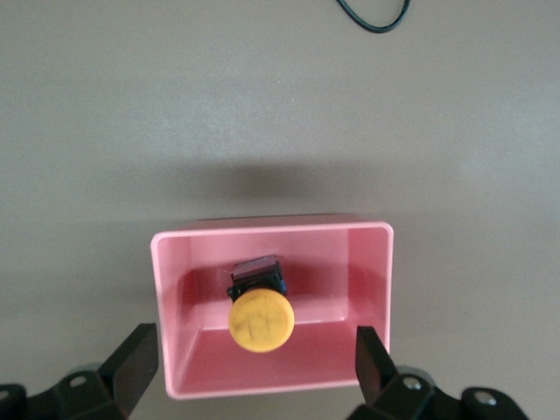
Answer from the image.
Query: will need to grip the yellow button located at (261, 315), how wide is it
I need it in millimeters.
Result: approx. 37 millimeters
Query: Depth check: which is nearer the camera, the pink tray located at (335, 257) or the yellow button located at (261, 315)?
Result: the yellow button
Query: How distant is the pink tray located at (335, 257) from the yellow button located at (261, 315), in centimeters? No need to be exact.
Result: approx. 11 centimeters
